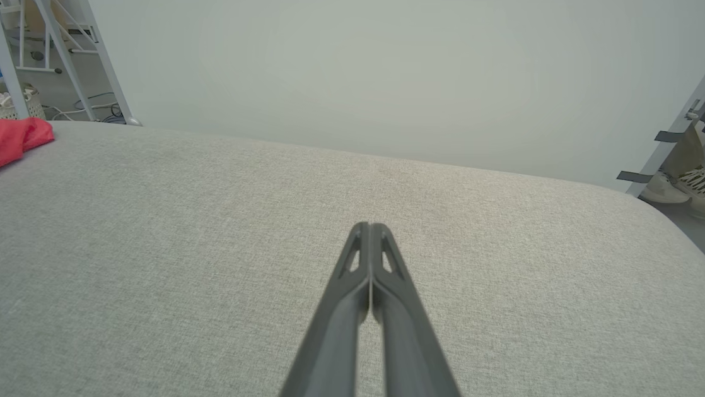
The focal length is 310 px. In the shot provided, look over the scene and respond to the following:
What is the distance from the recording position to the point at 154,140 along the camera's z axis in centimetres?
46.1

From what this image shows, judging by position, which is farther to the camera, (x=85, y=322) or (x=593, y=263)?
(x=593, y=263)

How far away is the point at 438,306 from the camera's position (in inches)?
9.80

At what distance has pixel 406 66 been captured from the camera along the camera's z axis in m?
0.579

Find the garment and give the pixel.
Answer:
[0, 143]

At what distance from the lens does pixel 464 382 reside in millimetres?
205

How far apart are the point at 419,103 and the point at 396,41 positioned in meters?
0.123

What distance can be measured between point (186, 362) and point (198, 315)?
1.36 inches

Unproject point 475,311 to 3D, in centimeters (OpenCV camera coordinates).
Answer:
(10.0, 9.1, 24.6)

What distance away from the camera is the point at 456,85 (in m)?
0.579

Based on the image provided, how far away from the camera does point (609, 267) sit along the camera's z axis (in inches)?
11.73

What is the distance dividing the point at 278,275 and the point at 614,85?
637 mm

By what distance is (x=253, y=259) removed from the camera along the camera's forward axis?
0.913 ft

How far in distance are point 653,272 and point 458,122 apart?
1.325ft

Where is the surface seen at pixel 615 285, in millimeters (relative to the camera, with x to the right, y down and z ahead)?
(248, 82, 280)

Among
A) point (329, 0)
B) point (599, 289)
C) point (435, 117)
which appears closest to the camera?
point (599, 289)

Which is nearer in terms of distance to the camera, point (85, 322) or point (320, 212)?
point (85, 322)

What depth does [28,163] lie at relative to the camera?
39.1 centimetres
